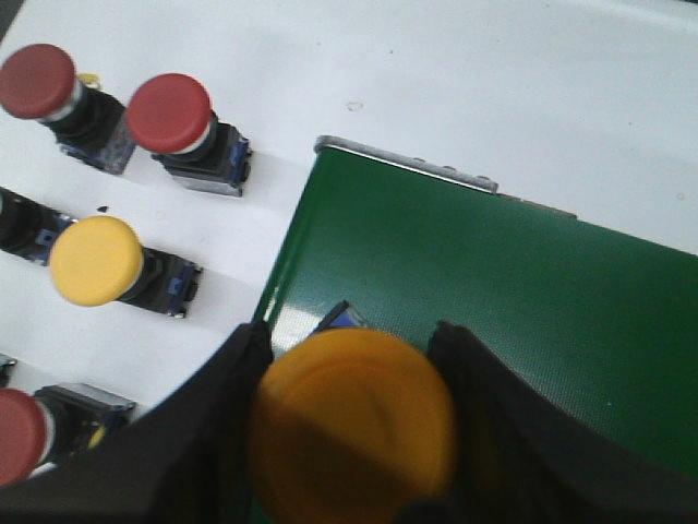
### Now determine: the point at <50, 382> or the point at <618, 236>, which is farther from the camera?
the point at <50, 382>

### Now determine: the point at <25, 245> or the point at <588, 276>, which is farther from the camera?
the point at <25, 245>

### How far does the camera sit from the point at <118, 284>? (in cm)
21.9 centimeters

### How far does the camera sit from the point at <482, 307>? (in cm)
22.0 centimeters

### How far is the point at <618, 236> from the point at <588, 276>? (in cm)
2.3 centimeters

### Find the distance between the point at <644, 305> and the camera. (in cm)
22.0 centimeters

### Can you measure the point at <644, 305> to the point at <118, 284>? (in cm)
21.4 centimeters

